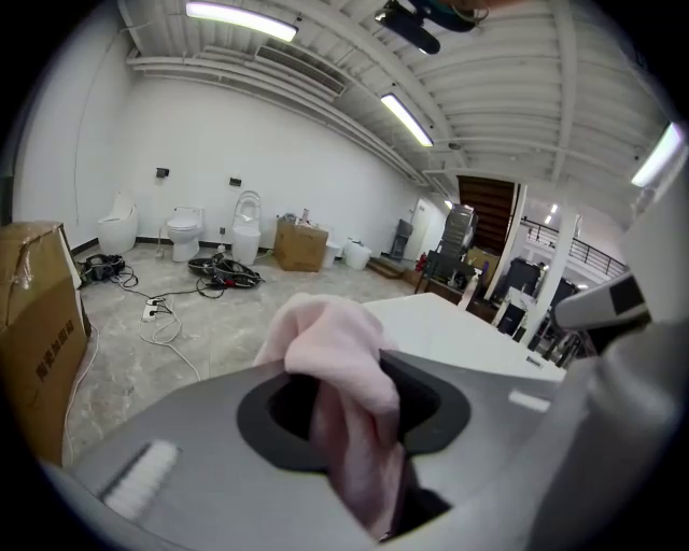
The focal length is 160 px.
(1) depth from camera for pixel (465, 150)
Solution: 2.14 meters
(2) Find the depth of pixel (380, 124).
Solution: 2.32 meters
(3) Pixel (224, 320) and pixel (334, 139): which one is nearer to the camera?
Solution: pixel (224, 320)
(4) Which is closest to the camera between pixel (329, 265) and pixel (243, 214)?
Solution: pixel (243, 214)
